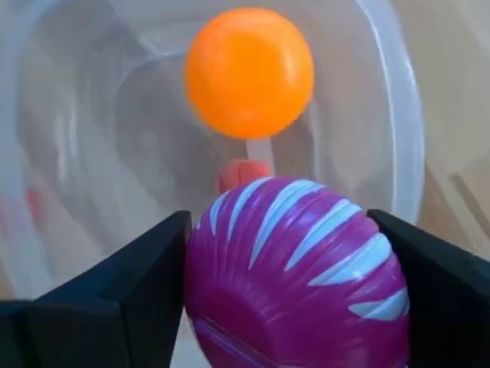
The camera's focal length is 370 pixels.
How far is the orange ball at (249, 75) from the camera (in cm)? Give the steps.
Real size ≈ 5.0 cm
Edge pixels: (249, 7), (249, 138)
Size in pixels = 138 − 7 = 131 px
Depth = focal length × real size / size in pixels = 370 × 5.0 / 131 = 14.1 cm
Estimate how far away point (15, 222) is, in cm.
20.2
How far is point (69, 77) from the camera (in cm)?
19.0
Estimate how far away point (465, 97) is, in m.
0.180
